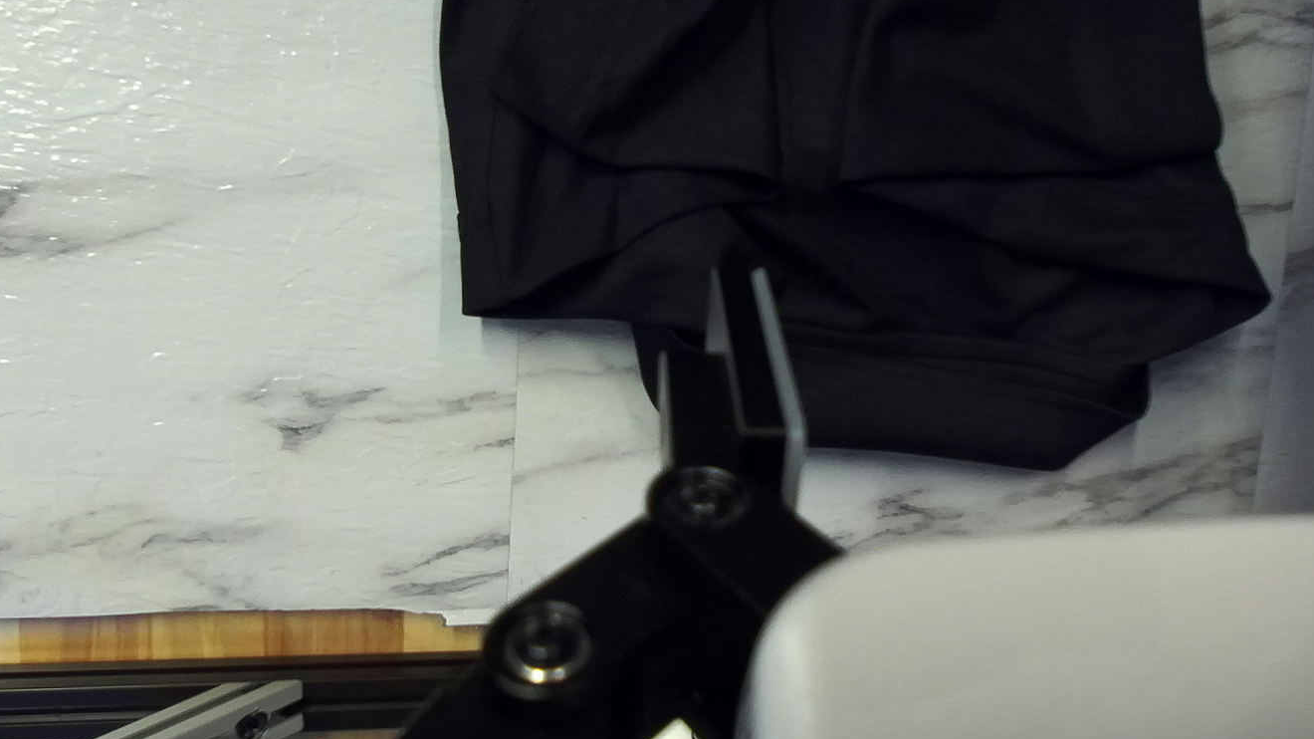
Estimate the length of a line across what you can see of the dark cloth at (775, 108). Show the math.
Physical size ≈ 27.8 cm
Endpoints: (447, 108), (1216, 108)
Apparent size = 1216 - 447 = 769 px
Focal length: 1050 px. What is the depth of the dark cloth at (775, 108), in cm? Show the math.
Distance = focal length · physical size / apparent size = 1050 · 27.8 / 769 = 38.0 cm
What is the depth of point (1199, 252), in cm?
38.2
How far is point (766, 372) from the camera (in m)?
0.120
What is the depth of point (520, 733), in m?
0.091
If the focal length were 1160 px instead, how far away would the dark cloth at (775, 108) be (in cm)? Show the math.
Distance = focal length · physical size / apparent size = 1160 · 27.8 / 769 = 41.9 cm
